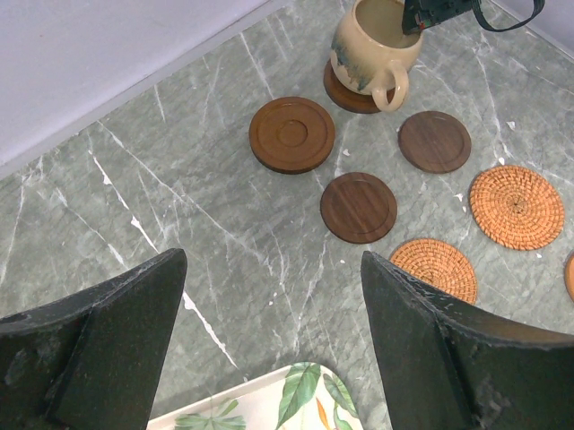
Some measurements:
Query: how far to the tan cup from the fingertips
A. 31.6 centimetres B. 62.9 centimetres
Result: A.
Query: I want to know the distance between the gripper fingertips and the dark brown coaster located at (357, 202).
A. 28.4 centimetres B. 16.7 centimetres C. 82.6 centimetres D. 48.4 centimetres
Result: A.
